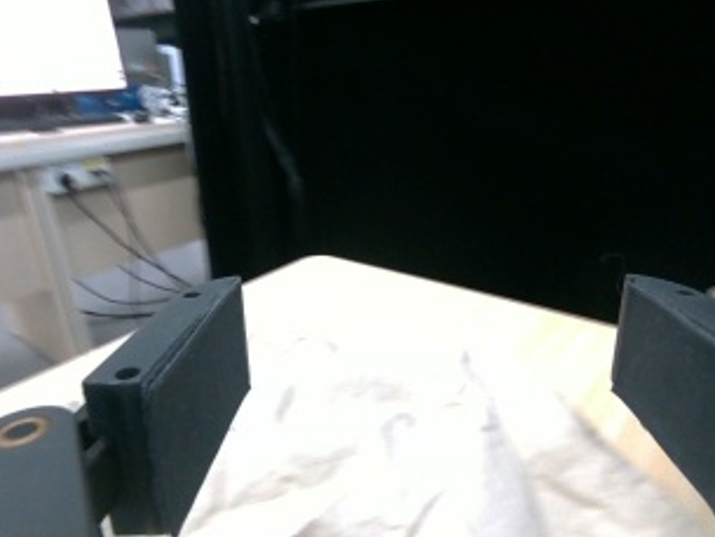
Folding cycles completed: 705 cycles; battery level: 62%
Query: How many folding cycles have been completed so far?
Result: 705 cycles
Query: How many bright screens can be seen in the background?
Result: There is one bright screen, at the upper left.
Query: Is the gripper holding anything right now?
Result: No, there is nothing between the gripper's jaws.
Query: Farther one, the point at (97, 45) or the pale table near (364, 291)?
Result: point at (97, 45)
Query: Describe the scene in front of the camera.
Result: Two dark gripper jaws are open above a light wooden table with a crumpled white cloth on it. Behind the table is a large black backdrop. To the left is a blurry desk with a bright screen on it and some cables hanging beneath.
